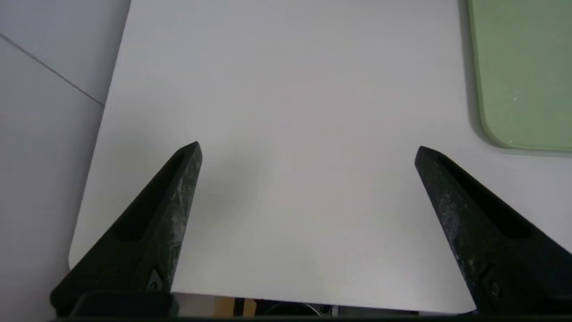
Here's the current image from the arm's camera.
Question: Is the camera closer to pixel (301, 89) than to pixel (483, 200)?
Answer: No.

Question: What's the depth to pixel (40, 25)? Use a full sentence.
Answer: The distance from the camera to pixel (40, 25) is 25.7 cm.

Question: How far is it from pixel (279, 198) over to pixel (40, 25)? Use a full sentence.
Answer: The vector from pixel (279, 198) to pixel (40, 25) has a length of 27.1 cm.

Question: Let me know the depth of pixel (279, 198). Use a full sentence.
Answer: The camera's distance to pixel (279, 198) comes out to 29.9 cm.

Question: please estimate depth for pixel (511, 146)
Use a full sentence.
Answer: Pixel (511, 146) appears at a camera distance of 30.6 cm.

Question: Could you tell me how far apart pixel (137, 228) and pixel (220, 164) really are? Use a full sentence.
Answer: The direct distance between pixel (137, 228) and pixel (220, 164) works out to 23.3 cm.

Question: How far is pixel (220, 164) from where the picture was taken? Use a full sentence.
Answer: The camera sees pixel (220, 164) at a depth of 30.9 cm.

